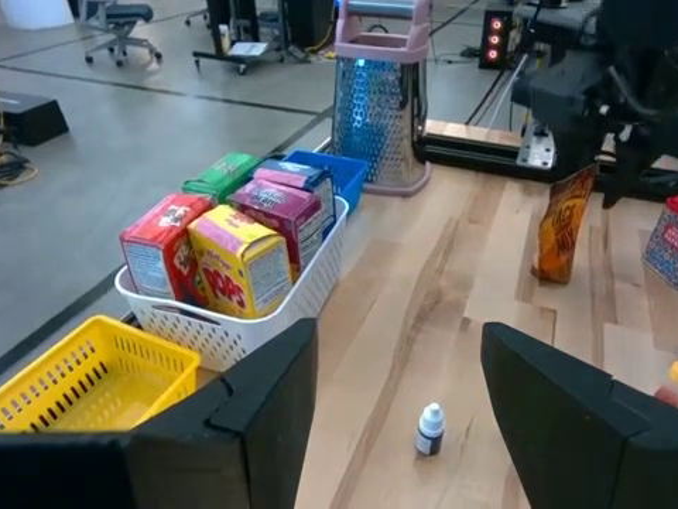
(1) If a hand at the photo's centre retreats from the yellow bin at (112,375), does it go right or left?
Solution: right
(2) Suppose the image is mirrored so that its top and bottom trade places. Is the white basket at (222,337) then on the left or right side?
Solution: left
